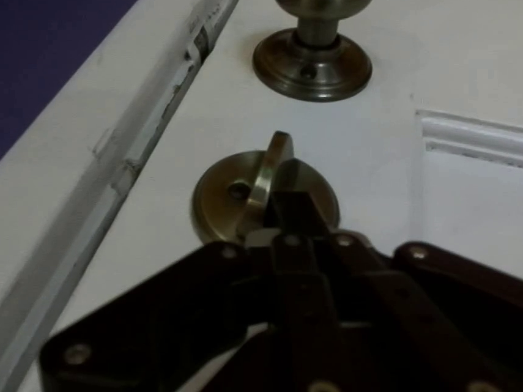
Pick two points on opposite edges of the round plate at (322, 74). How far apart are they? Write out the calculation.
True size ≈ 6.8 cm
Edges: (252, 58), (371, 73)
Size in pixels = √((371 - 252)² + (73 - 58)²) = 120 px
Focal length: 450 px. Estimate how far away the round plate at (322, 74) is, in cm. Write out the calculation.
Depth = focal length × true size / size in pixels = 450 × 6.8 / 120 = 25.5 cm
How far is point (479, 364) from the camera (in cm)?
7.4
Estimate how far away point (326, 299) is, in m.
0.09
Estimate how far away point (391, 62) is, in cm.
27.1
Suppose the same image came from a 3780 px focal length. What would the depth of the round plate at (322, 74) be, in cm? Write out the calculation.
Depth = focal length × true size / size in pixels = 3780 × 6.8 / 120 = 214.2 cm
